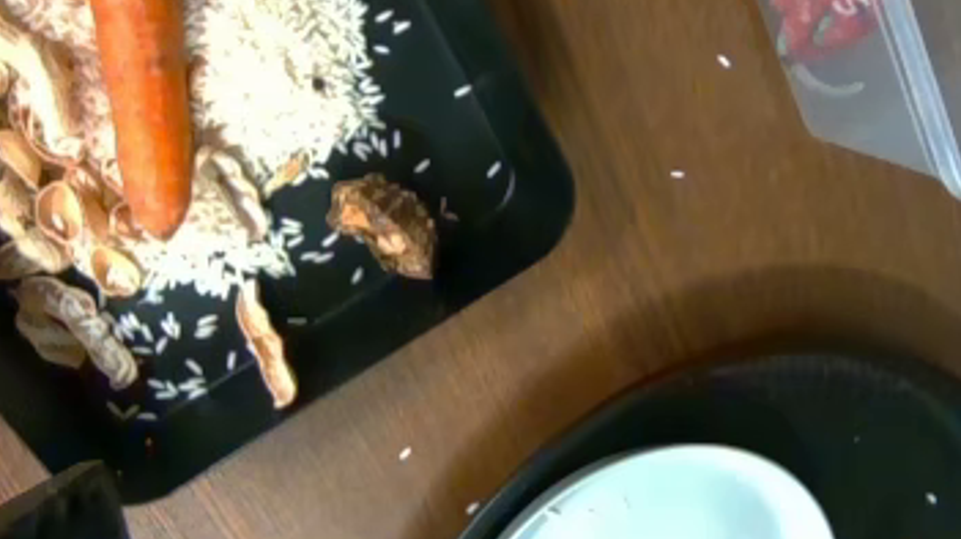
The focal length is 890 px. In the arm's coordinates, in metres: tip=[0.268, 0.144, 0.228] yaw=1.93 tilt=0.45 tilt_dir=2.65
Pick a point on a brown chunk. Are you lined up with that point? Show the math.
Brown chunk: at (381, 217)
Where the gripper would land: (331, 183)
Offset right in the image ≈ 0.015 m
Offset up in the image ≈ -0.010 m
Image right, in the arm's axes = (cos(yaw), sin(yaw)) = (cos(1.93), sin(1.93)) = (-0.352, 0.936)
Image up, in the arm's axes = (-sin(yaw), cos(yaw)) = (-0.936, -0.352)
Move = offset right × image right + offset up × image up = 0.015 × (-0.352, 0.936) + (-0.010) × (-0.936, -0.352) = (0.004, 0.018) m
New position = tip + move = (0.268, 0.144) + (0.004, 0.018) = (0.272, 0.162) m
Distance to move = √(0.004² + 0.018²) = 0.018 m
Lined up (within 0.02 m)? 0.018 < 0.02, so yes
